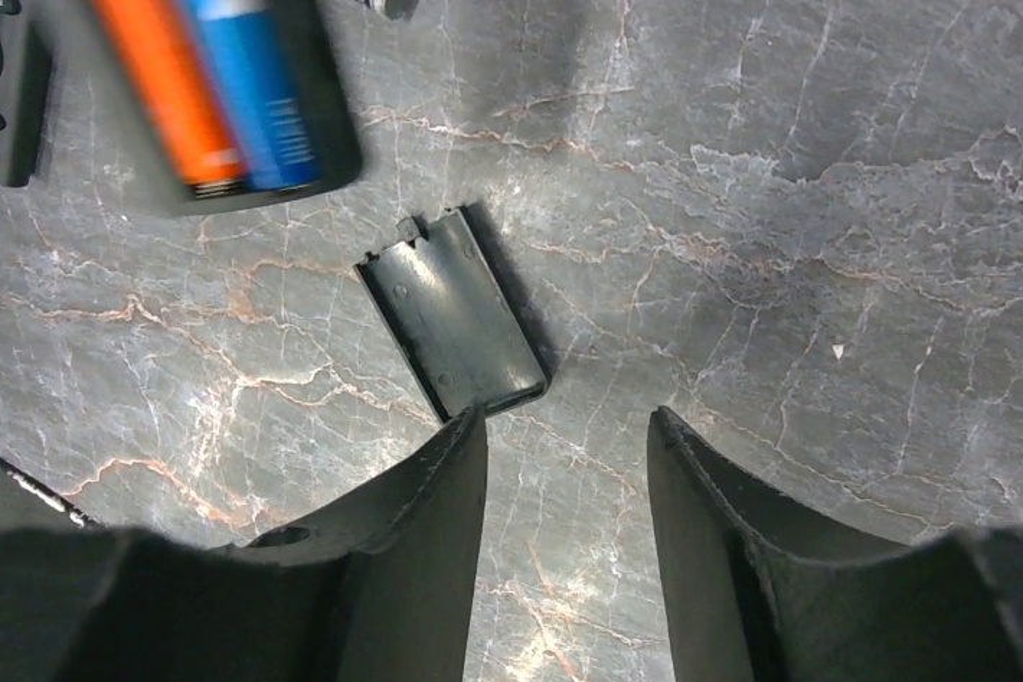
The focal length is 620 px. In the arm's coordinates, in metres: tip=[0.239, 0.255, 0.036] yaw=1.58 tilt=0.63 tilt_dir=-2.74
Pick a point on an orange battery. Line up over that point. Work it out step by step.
Orange battery: at (166, 58)
Going straight down, the gripper lands at: (594, 378)
Offset right in the picture ≈ -0.043 m
Offset up in the picture ≈ 0.073 m
Picture right, in the arm's axes = (cos(yaw), sin(yaw)) = (cos(1.58), sin(1.58)) = (-0.009, 1.000)
Picture up, in the arm's axes = (-sin(yaw), cos(yaw)) = (-1.000, -0.009)
Move = offset right * picture right + offset up * picture up = -0.043 * (-0.009, 1.000) + 0.073 * (-1.000, -0.009) = (-0.073, -0.044) m
New position = tip + move = (0.239, 0.255) + (-0.073, -0.044) = (0.166, 0.211) m
Distance to move = sqrt((-0.073)^2 + (-0.044)^2) = 0.085 m
Lined up before the move (within 0.02 m)? 0.085 >= 0.02, so no
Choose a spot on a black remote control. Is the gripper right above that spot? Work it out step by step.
Black remote control: at (5, 49)
Going straight down, the gripper lands at: (594, 378)
Offset right in the picture ≈ -0.173 m
Offset up in the picture ≈ 0.089 m
Picture right, in the arm's axes = (cos(yaw), sin(yaw)) = (cos(1.58), sin(1.58)) = (-0.009, 1.000)
Picture up, in the arm's axes = (-sin(yaw), cos(yaw)) = (-1.000, -0.009)
Move = offset right * picture right + offset up * picture up = -0.173 * (-0.009, 1.000) + 0.089 * (-1.000, -0.009) = (-0.087, -0.174) m
New position = tip + move = (0.239, 0.255) + (-0.087, -0.174) = (0.152, 0.081) m
Distance to move = sqrt((-0.087)^2 + (-0.174)^2) = 0.195 m
Lined up (within 0.02 m)? 0.195 >= 0.02, so no
